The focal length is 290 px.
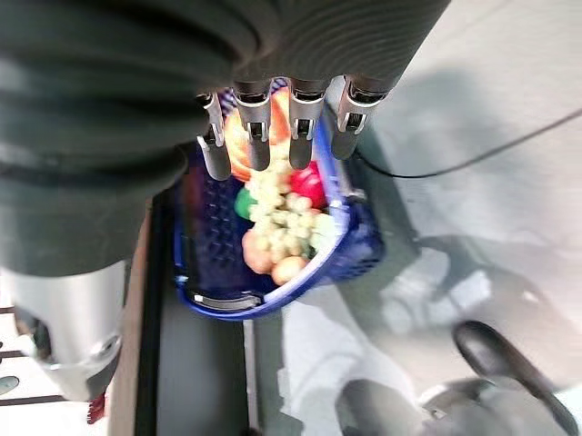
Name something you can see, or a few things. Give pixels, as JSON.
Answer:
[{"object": "blue basket", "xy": [227, 304]}]

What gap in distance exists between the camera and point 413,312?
0.58 meters

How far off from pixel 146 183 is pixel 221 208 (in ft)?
1.72

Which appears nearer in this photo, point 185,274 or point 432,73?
point 185,274

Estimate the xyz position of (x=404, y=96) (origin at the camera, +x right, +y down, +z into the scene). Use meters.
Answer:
(0.289, -0.317, 0.656)

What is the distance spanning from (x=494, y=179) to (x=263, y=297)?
1.625 ft

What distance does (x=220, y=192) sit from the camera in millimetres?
583

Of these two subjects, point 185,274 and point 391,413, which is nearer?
point 185,274

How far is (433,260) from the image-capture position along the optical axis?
57.1cm

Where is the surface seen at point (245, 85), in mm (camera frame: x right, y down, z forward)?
(-13, -62, 119)

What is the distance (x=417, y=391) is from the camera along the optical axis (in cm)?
56.5

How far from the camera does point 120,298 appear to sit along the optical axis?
66 mm

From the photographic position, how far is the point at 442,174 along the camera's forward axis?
1.909 ft

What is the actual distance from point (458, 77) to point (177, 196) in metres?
0.62

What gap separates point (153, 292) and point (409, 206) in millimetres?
516

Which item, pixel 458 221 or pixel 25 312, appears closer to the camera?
pixel 25 312

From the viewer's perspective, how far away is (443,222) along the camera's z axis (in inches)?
22.39

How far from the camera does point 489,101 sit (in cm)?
56.4
